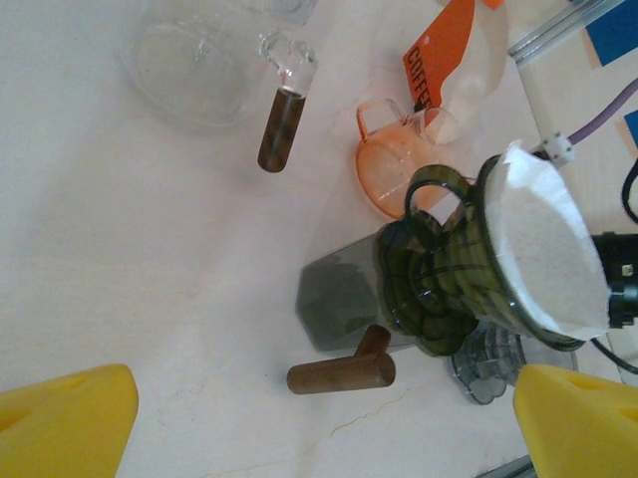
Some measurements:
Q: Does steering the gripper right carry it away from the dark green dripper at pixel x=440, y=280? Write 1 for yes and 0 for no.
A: 0
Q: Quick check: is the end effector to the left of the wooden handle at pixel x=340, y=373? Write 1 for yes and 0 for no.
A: 1
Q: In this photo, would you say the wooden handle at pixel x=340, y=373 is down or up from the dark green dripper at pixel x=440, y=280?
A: Down
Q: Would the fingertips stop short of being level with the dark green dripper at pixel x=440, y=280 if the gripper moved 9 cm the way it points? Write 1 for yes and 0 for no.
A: 1
